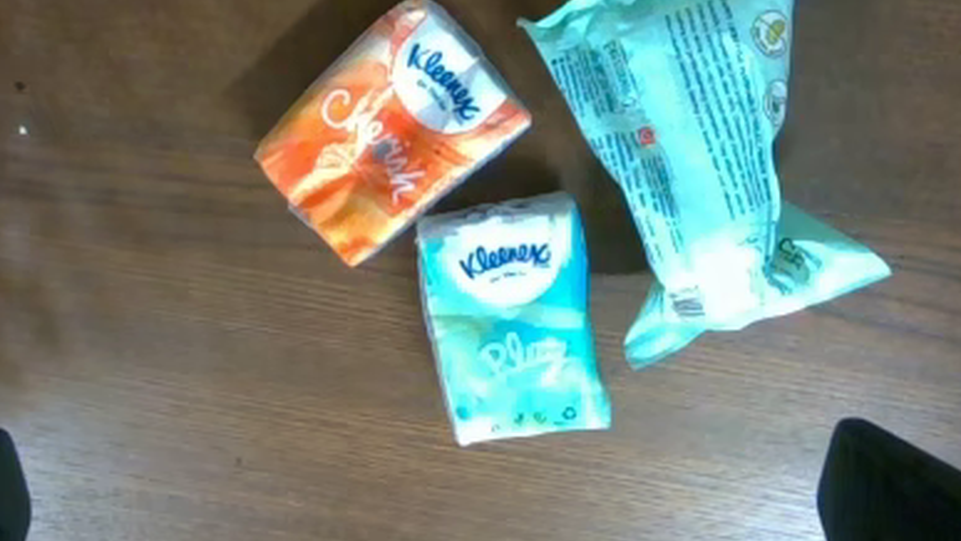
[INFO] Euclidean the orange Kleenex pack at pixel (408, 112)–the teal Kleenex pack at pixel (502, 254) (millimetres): 53
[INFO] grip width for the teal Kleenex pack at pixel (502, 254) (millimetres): 50
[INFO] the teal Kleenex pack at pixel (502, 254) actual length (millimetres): 76
